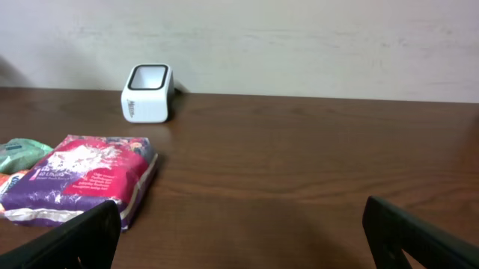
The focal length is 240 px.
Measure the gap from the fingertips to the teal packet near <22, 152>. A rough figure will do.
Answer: 39 centimetres
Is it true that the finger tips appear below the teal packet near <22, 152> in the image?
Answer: yes
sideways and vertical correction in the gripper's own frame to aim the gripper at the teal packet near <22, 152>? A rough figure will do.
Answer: 30 centimetres to the left and 9 centimetres down
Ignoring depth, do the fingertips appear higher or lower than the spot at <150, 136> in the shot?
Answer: lower
